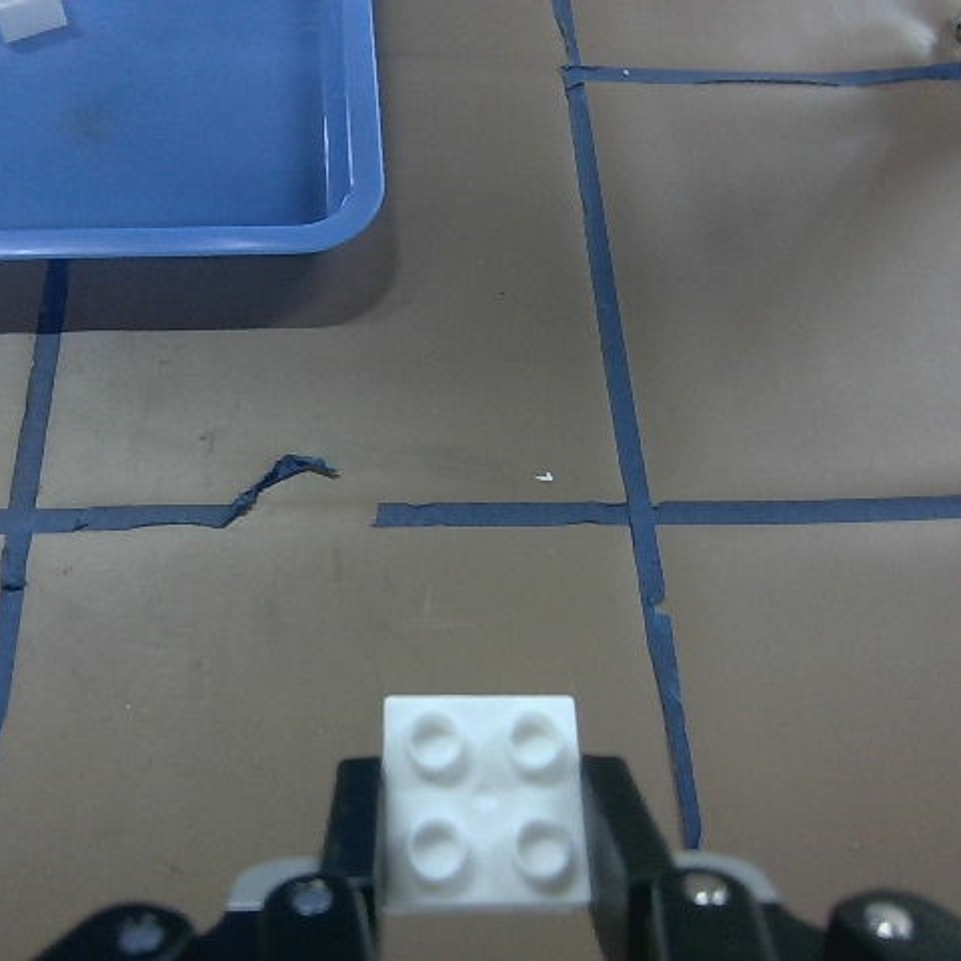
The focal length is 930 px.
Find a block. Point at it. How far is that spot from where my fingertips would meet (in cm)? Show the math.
Where the fingertips would meet: at (481, 815), depth ≈ 16.0 cm
Block: at (481, 789), depth ≈ 14.8 cm
Ahead = object depth − fingertip depth = 14.8 − 16.0 = -1.2 cm
Right of the fingertips ≈ -0.1 cm
Down from the fingertips ≈ -0.8 cm
Distance = √(ahead² + right² + down²) = √((-1.2)² + (-0.1)² + (-0.8)²) = 1.4 cm
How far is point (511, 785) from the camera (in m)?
0.148
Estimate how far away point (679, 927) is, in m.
0.107
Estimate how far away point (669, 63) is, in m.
0.477
